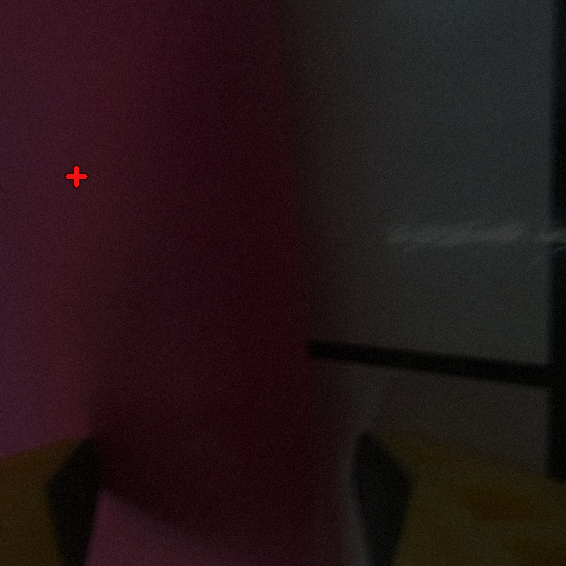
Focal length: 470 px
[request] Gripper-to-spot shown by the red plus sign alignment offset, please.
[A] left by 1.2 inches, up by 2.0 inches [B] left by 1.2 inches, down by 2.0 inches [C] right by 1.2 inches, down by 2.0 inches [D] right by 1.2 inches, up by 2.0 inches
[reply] [A] left by 1.2 inches, up by 2.0 inches
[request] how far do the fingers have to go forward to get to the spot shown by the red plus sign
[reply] 1.0 inches.
